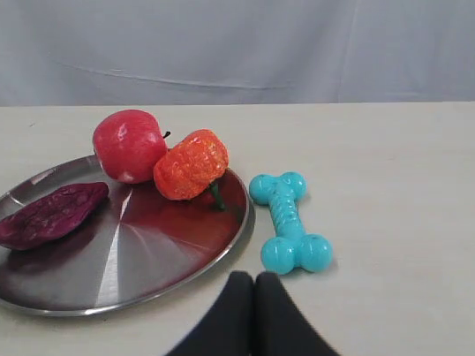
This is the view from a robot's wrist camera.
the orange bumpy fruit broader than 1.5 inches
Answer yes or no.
yes
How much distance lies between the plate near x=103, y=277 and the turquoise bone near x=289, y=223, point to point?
6.6 inches
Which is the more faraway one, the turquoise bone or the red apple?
the red apple
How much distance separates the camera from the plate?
14.9 inches
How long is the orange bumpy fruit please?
3.3 inches
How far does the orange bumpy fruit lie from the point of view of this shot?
17.2 inches
